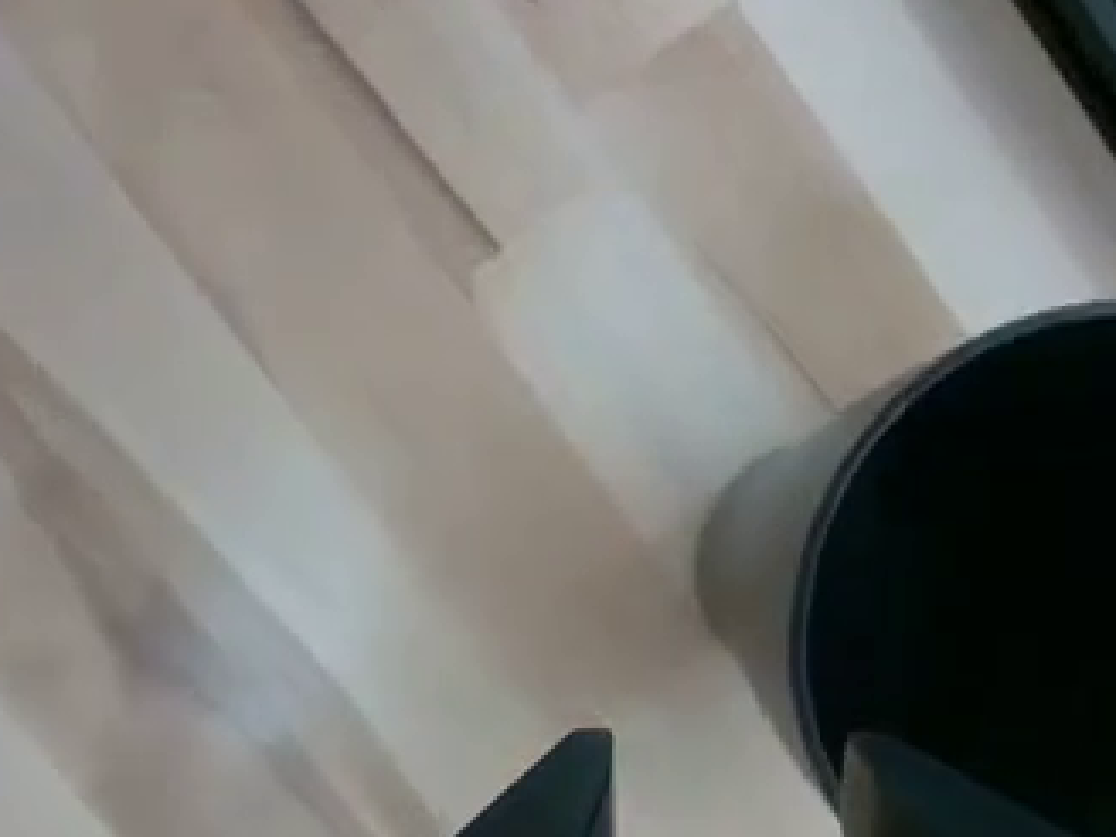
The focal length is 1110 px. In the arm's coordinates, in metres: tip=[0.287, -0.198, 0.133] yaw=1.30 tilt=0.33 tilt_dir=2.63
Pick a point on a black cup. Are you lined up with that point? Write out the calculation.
Black cup: at (1104, 627)
Where the gripper would land: (647, 645)
Offset right in the picture ~ 0.077 m
Offset up in the picture ~ 0.008 m
Picture right, in the arm's axes = (cos(yaw), sin(yaw)) = (cos(1.30), sin(1.30)) = (0.267, 0.964)
Picture up, in the arm's axes = (-sin(yaw), cos(yaw)) = (-0.964, 0.267)
Move = offset right * picture right + offset up * picture up = 0.077 * (0.267, 0.964) + 0.008 * (-0.964, 0.267) = (0.013, 0.076) m
Goal = tip + move = (0.287, -0.198) + (0.013, 0.076) = (0.300, -0.122) m
Length of the move = sqrt(0.013**2 + 0.076**2) = 0.077 m
Lined up (within 0.02 m)? 0.077 >= 0.02, so no
